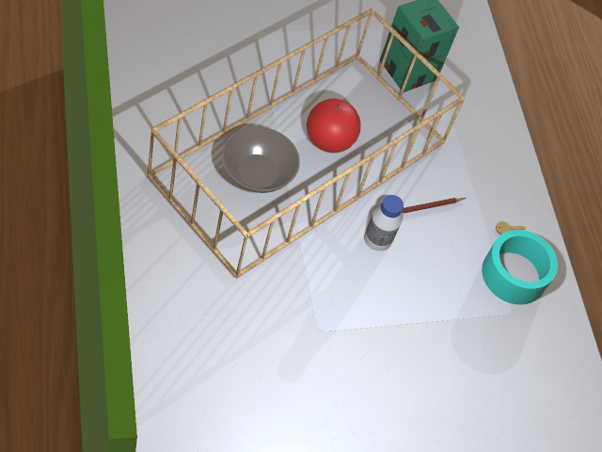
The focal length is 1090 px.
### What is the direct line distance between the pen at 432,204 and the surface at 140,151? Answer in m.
Around 0.44 meters, point to point.

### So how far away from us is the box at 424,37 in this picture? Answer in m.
1.64 meters, roughly.

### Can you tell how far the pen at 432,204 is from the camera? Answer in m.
1.63 meters from the camera.

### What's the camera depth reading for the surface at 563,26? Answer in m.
2.86 meters from the camera.

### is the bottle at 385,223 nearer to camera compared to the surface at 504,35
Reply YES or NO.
YES

